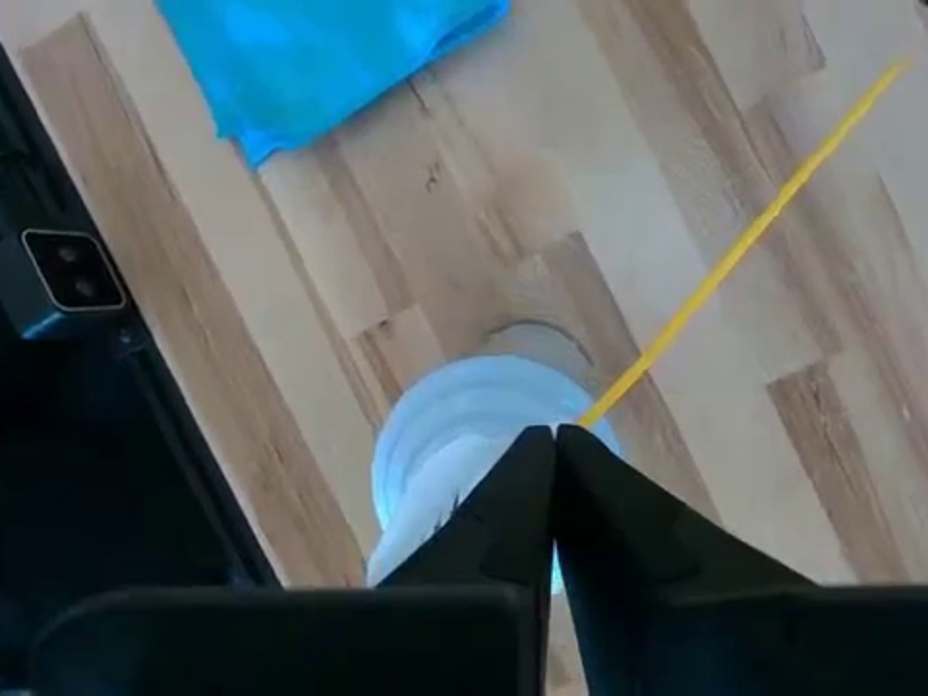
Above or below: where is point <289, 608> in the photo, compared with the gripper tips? In the photo, point <289, 608> is below the gripper tips.
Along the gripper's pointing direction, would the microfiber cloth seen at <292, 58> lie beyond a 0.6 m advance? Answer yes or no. no
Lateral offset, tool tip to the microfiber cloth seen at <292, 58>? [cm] 10.9 cm left to line up with the microfiber cloth seen at <292, 58>.
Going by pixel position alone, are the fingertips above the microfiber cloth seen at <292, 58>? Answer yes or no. No.
